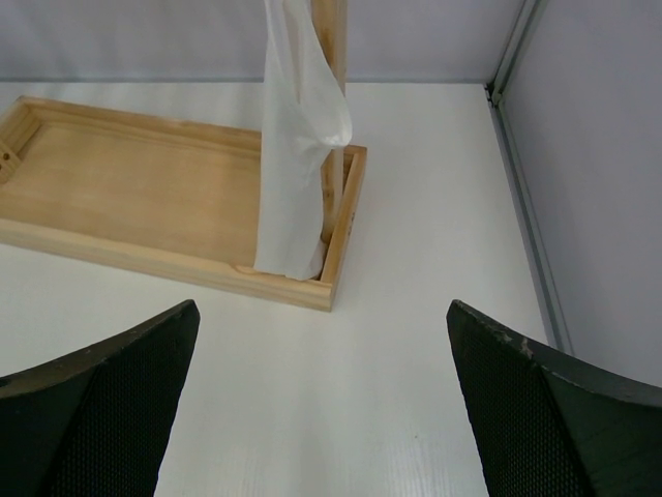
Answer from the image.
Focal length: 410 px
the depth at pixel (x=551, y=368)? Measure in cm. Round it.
9
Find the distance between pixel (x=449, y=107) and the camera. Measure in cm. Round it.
70
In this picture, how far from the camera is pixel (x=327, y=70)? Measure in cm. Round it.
23
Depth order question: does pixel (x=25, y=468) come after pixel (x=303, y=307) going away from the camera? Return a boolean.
False
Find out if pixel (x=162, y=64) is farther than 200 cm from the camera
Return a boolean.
False
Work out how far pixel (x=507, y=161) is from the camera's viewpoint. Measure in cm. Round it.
64
